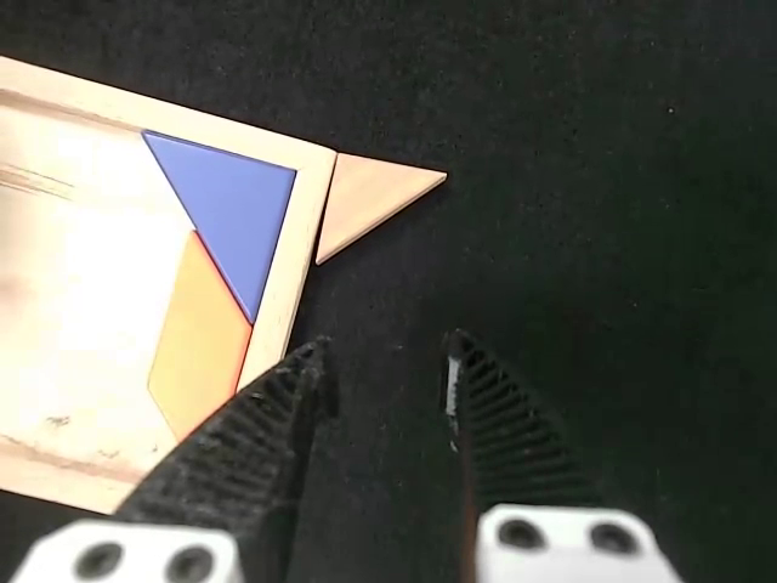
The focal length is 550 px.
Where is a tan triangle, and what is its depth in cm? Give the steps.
Position in the image: (370, 188)
Edge pixels: (338, 154), (383, 221)
Span in the image = sqrt((383 - 338)**2 + (221 - 154)**2) = 81 px
Physical span ~ 2.5 cm
Depth = focal length * physical span / span in the image = 550 * 2.5 / 81 = 17.0 cm
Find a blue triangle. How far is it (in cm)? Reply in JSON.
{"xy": [233, 194], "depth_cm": 17.1}
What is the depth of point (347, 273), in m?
0.175
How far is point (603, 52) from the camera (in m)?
0.185
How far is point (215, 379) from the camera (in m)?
0.170
